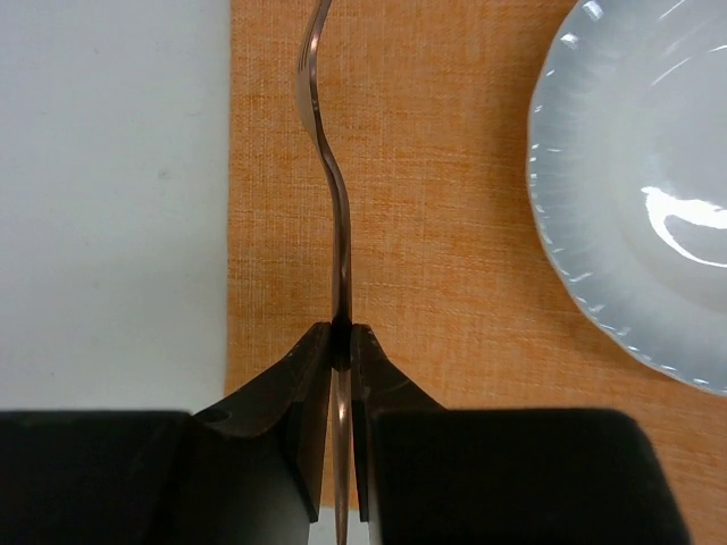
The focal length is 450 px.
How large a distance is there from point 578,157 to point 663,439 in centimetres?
13.4

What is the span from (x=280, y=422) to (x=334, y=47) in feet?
0.626

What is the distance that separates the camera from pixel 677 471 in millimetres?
198

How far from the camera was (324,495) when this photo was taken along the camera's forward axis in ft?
0.730

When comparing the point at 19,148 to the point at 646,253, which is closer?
the point at 646,253

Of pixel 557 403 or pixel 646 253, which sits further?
pixel 557 403

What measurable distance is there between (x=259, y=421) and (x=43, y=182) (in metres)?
0.261

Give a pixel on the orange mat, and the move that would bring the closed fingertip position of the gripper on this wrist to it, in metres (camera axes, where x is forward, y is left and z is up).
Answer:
(432, 227), offset (0.059, -0.036, 0.040)

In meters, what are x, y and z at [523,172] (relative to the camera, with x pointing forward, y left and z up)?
(0.199, -0.070, 0.048)

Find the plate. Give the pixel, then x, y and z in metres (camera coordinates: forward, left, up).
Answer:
(637, 192), at (0.183, -0.113, 0.036)

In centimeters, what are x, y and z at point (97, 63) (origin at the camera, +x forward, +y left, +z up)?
(23.7, 14.5, 11.6)

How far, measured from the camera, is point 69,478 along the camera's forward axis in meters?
0.030

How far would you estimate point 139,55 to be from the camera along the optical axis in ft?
0.761

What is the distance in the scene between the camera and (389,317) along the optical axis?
214 millimetres

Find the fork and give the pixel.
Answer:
(328,170)

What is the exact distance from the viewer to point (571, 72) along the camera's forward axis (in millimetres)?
165

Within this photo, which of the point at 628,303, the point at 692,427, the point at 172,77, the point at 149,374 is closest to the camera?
the point at 628,303

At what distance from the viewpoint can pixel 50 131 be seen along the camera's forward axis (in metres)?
0.246

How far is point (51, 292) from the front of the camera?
25.6 cm

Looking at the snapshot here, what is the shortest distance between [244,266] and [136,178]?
86mm
